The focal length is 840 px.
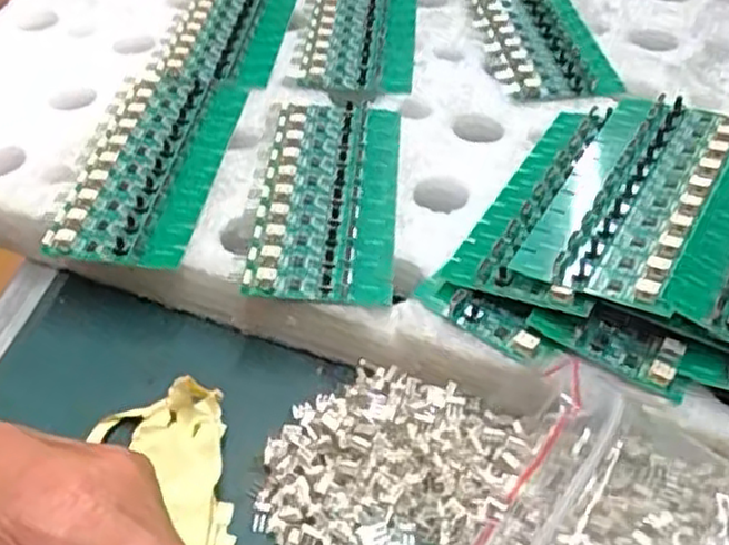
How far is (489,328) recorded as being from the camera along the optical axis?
0.335 meters

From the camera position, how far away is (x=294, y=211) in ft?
1.254

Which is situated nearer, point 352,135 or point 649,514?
point 649,514

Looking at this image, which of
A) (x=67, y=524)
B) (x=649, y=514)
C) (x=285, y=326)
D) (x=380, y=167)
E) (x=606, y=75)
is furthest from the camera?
(x=606, y=75)

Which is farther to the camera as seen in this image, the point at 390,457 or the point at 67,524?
the point at 390,457

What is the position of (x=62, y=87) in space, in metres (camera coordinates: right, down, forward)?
(-0.169, -0.104, 0.466)

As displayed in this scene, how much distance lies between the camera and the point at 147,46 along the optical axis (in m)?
0.488

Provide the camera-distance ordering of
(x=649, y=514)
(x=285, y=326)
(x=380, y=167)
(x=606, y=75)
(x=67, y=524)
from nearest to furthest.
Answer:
(x=67, y=524) < (x=649, y=514) < (x=285, y=326) < (x=380, y=167) < (x=606, y=75)

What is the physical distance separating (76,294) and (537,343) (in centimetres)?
21.7

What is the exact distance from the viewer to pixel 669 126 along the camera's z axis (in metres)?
0.388

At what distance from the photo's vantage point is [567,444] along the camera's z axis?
31.6cm

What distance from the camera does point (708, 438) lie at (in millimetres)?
307

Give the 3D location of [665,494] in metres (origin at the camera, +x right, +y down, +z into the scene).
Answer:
(0.107, 0.080, 0.304)

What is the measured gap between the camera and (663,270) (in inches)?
12.44

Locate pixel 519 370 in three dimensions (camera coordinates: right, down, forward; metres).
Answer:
(0.059, 0.038, 0.322)

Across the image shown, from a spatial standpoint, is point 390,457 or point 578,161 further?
point 578,161

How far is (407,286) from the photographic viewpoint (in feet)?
1.173

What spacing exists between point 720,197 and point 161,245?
236 millimetres

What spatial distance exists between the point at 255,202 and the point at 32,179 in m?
0.111

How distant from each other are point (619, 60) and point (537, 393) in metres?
0.253

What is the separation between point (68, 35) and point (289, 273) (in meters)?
0.254

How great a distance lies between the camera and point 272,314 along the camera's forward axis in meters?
0.357

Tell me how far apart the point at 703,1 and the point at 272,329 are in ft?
1.186
